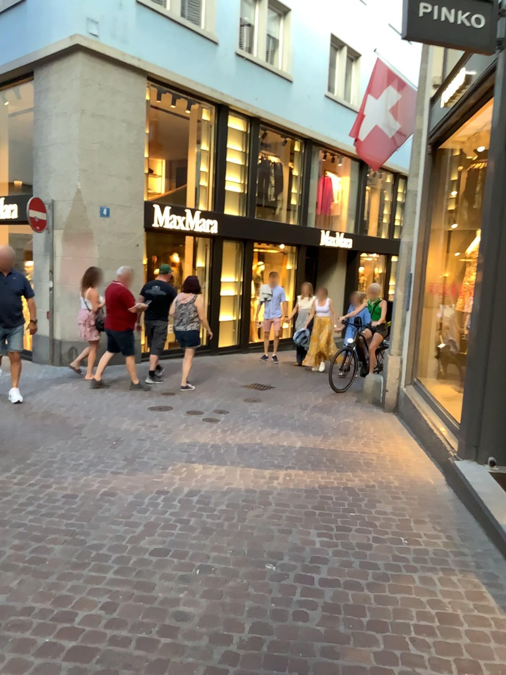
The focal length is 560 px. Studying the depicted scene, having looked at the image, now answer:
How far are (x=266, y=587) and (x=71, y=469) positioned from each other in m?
2.04

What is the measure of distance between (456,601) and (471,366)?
198 cm

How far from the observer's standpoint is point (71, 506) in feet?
11.1

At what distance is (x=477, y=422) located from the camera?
4031 mm

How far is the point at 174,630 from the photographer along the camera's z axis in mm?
2211

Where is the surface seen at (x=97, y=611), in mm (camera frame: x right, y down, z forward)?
(-631, 1149, 2305)

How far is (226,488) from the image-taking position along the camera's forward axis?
12.7 feet

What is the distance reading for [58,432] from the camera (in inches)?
195

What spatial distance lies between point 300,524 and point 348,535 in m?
0.29

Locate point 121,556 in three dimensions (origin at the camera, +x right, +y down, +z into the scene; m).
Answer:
(-0.65, 1.12, 2.79)

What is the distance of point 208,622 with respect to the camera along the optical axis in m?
2.27

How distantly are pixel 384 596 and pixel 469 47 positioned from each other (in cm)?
343

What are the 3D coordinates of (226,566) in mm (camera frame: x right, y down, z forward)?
(-123, 1146, 2732)

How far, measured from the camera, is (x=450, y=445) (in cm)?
455

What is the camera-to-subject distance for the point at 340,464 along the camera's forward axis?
4.53 meters

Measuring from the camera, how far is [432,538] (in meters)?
3.18
